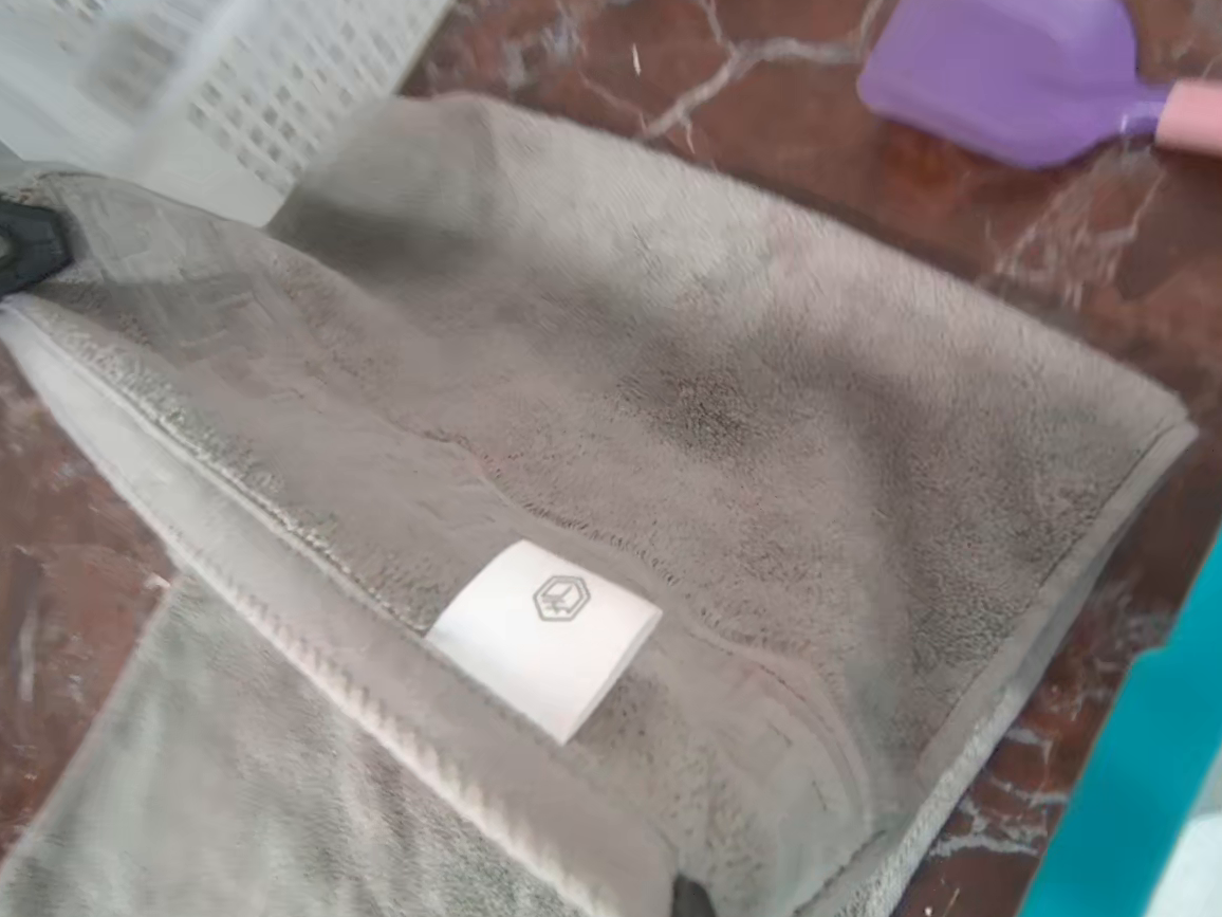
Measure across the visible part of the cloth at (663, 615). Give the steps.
Real span ≈ 27.6 cm
Edge pixels: (80, 446), (1011, 717)
Span in the image = √((1011 − 80)² + (717 − 446)²) = 970 px
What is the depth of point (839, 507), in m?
0.248
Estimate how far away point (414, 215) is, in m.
0.364
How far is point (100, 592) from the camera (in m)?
0.391
